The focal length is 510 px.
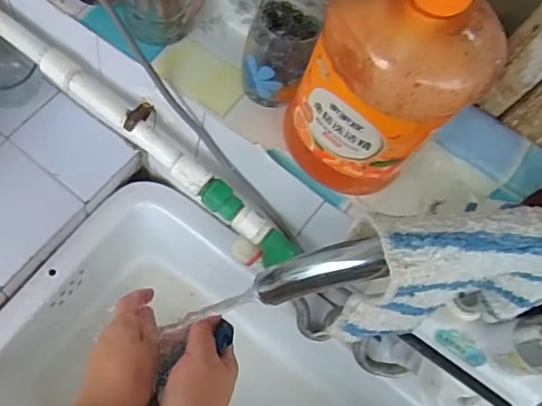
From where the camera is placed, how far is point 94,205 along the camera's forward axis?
0.66 meters

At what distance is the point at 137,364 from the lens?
0.39 m

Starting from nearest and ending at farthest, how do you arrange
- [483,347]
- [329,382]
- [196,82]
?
[483,347] < [196,82] < [329,382]

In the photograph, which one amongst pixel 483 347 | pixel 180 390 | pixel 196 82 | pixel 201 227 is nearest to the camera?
pixel 180 390

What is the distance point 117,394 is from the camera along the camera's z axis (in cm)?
36.5

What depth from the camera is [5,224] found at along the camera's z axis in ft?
2.01

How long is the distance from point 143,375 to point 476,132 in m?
0.38

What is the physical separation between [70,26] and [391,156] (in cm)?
43.1

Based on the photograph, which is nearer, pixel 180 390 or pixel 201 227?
pixel 180 390

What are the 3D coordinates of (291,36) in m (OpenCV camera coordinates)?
(0.013, -0.141, 0.453)

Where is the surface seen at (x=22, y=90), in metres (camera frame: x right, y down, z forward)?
(-0.344, -0.157, 0.656)

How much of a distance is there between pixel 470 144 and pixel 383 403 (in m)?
0.43

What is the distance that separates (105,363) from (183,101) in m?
0.28

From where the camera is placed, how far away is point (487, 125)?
1.764 ft

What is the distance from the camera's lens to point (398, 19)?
34.4cm

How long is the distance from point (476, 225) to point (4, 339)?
559mm

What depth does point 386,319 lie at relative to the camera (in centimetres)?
29.3

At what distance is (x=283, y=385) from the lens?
89.4 centimetres

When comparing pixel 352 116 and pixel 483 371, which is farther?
pixel 483 371

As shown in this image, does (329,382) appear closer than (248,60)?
No

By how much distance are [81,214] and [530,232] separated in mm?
535

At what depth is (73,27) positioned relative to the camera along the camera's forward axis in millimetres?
619

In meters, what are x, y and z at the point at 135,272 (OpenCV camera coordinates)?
(-0.234, 0.120, 0.840)
